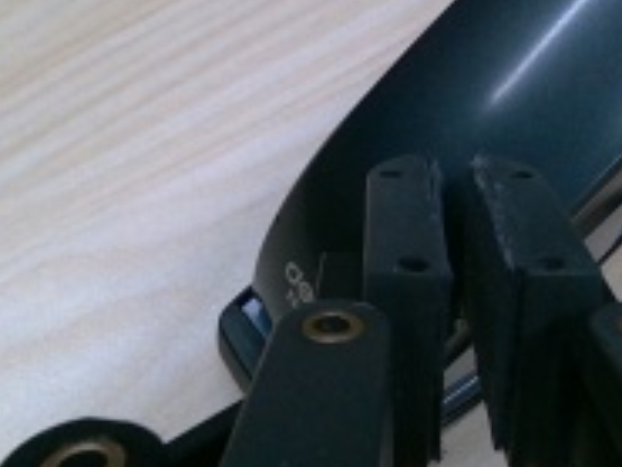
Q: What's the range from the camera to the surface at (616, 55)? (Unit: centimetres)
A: It's 9.5 centimetres away.
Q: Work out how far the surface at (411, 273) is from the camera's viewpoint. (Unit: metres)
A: 0.075 metres, roughly.
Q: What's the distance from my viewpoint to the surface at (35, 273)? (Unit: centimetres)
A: Looks like 18.3 centimetres.
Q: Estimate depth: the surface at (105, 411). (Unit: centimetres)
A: I'd say 16.8 centimetres.
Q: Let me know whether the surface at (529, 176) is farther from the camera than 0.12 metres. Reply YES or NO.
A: NO
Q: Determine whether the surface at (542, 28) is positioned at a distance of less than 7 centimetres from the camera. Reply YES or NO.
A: NO
